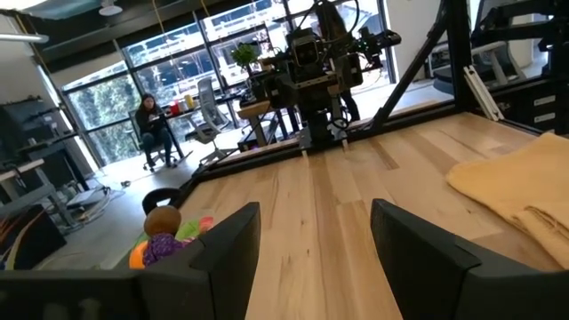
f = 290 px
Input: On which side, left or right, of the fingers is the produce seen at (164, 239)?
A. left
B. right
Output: A.
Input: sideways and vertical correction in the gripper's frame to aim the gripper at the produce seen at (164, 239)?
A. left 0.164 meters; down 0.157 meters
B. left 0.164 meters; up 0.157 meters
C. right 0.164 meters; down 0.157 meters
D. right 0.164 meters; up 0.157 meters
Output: A.
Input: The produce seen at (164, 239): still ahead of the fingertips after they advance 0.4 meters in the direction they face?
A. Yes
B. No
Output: B.
